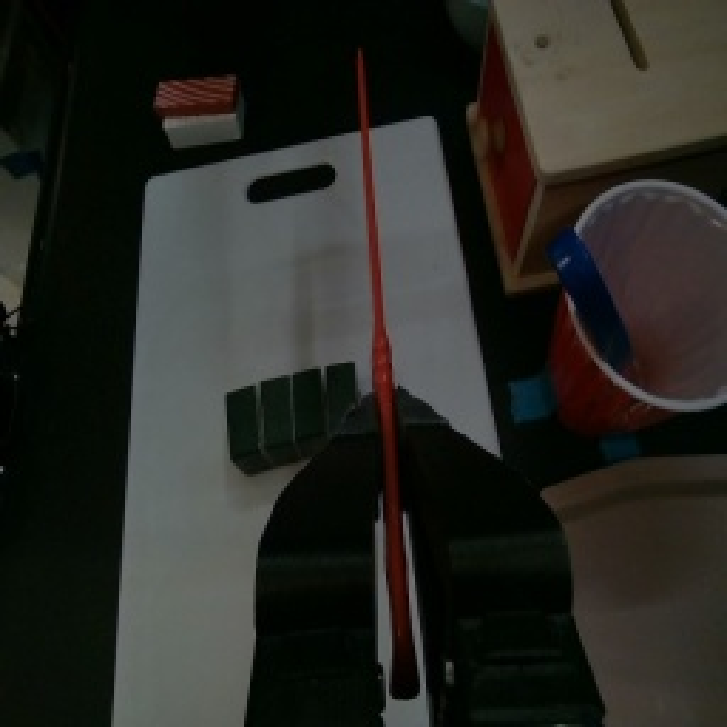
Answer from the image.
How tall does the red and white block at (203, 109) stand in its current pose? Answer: The red and white block at (203, 109) rises 0.037 m from the table.
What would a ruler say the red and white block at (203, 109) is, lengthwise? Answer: The estimate for the length of the red and white block at (203, 109) is 0.077 m.
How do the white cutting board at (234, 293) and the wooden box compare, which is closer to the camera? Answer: Between the white cutting board at (234, 293) and the wooden box, the one closer to the camera is the wooden box.
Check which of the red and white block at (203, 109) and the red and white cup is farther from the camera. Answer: Of the pair the red and white block at (203, 109) and the red and white cup, the one farther out is the red and white block.
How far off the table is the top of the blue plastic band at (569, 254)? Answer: Measured up from the table, the highest point of the blue plastic band at (569, 254) is at 0.153 m.
